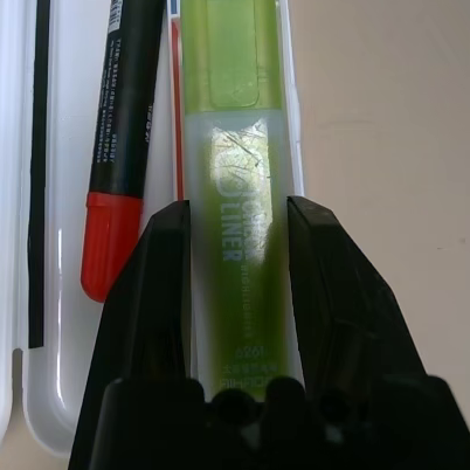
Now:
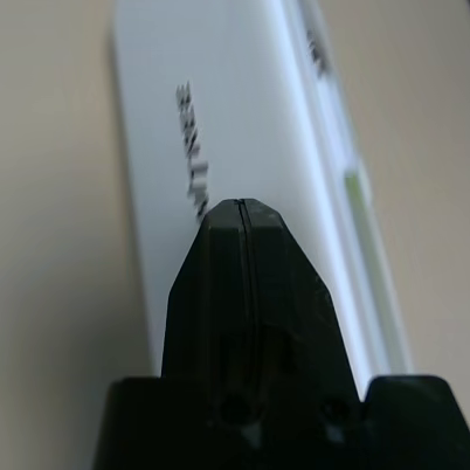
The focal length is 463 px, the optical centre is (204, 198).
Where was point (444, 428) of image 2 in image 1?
on the gripper
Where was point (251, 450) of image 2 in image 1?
on the gripper
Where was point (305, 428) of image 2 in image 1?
on the gripper
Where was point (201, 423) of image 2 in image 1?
on the gripper
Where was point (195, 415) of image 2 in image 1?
on the gripper
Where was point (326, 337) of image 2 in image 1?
on the gripper
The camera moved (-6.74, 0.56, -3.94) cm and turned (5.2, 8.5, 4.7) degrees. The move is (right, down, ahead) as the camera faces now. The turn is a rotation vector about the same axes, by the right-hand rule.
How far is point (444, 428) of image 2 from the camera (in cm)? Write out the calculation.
In image 1: it moves with the camera, so can't triangulate
Depth: about 6.0 cm
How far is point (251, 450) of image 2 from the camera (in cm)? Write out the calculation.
In image 1: it moves with the camera, so can't triangulate
Depth: about 5.5 cm
